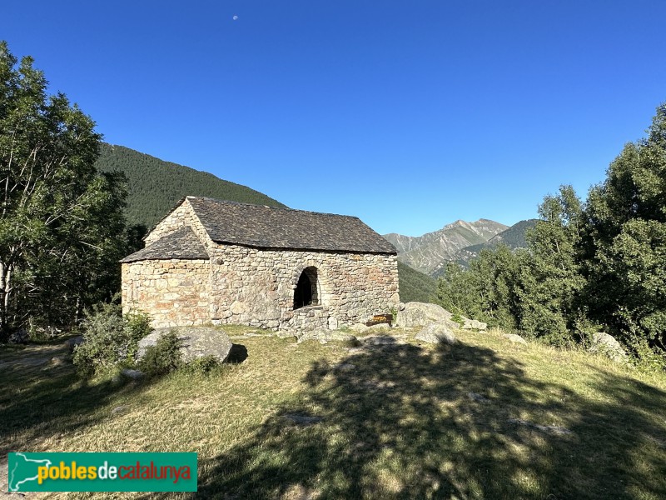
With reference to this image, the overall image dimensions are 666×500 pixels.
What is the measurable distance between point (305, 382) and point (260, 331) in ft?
21.4

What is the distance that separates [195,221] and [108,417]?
11.6 m

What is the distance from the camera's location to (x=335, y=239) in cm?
2120

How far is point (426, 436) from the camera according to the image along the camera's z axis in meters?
5.64

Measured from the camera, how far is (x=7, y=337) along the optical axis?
1534cm

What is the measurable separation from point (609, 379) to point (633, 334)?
10.1 metres

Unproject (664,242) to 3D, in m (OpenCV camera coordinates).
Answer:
(15.04, -0.36, 15.05)

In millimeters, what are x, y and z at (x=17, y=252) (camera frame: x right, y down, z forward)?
(-15714, 145, 16547)

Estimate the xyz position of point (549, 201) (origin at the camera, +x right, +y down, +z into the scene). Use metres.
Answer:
(18.94, -4.25, 28.98)

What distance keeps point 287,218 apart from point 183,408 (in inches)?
612

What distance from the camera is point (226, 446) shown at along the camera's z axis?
17.9 feet

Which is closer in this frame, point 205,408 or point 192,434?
point 192,434

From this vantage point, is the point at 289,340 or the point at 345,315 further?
the point at 345,315

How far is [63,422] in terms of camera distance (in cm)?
672

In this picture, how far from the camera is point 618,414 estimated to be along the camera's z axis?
6566mm

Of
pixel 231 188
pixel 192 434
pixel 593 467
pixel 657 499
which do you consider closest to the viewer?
pixel 657 499

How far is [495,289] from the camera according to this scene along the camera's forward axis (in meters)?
37.0

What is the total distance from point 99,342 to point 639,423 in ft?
42.3

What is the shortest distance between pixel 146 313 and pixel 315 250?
894cm

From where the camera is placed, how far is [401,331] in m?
15.1

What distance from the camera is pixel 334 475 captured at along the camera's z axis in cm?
454

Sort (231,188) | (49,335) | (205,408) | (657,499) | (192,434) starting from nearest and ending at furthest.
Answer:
(657,499), (192,434), (205,408), (49,335), (231,188)

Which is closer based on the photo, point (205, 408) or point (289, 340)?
point (205, 408)
